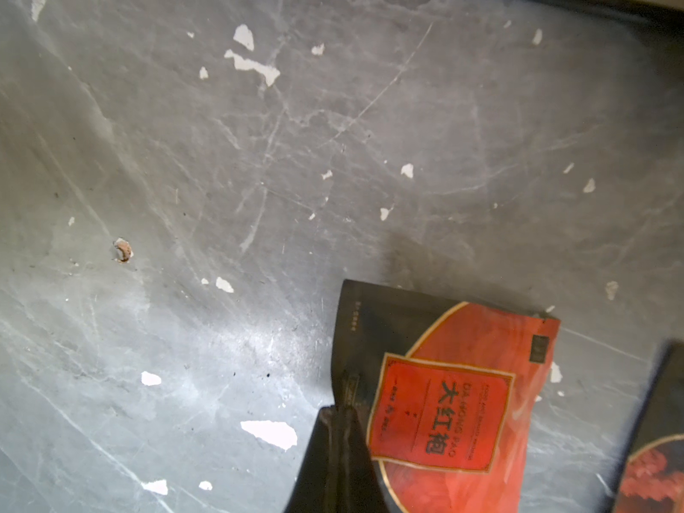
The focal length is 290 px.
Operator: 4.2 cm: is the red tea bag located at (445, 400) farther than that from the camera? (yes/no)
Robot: yes
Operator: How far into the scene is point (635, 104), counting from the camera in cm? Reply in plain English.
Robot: Relative to the camera, point (635, 104) sits at a depth of 10.3 cm.
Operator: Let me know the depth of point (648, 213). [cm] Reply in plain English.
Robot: The camera is separated from point (648, 213) by 10.6 cm.
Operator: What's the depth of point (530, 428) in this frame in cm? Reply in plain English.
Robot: By my estimate, point (530, 428) is 11.8 cm from the camera.
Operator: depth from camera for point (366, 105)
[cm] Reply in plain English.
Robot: Measured from the camera, point (366, 105) is 11.1 cm away.
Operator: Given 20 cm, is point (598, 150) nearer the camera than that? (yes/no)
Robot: yes
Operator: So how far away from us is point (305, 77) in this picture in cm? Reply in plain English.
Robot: The distance from the camera to point (305, 77) is 11.2 cm.
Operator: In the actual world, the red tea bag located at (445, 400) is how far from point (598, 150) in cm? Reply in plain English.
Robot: A string stretched from the red tea bag located at (445, 400) to point (598, 150) would measure 9.8 cm.
